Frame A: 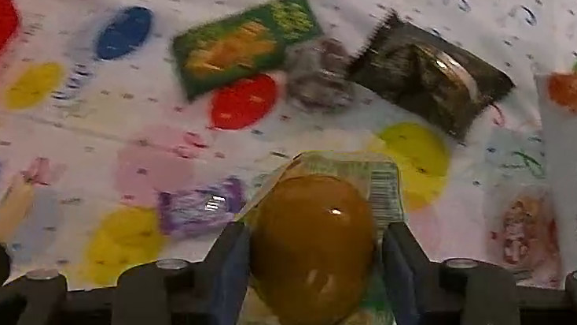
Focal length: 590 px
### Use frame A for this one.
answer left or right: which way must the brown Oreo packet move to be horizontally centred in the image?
left

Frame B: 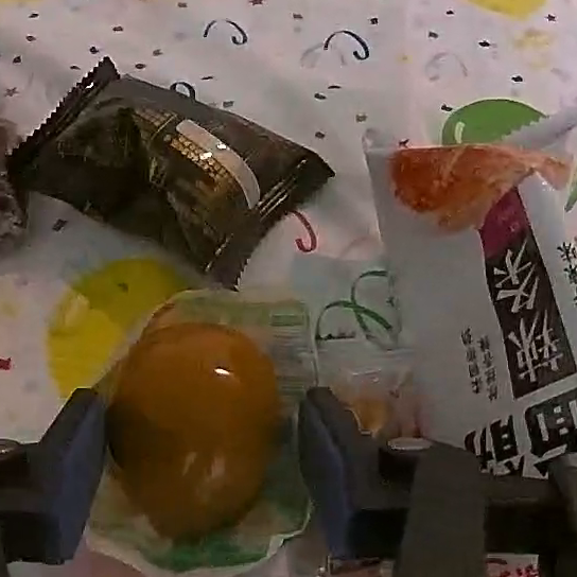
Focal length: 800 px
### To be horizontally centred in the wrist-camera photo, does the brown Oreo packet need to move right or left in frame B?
right

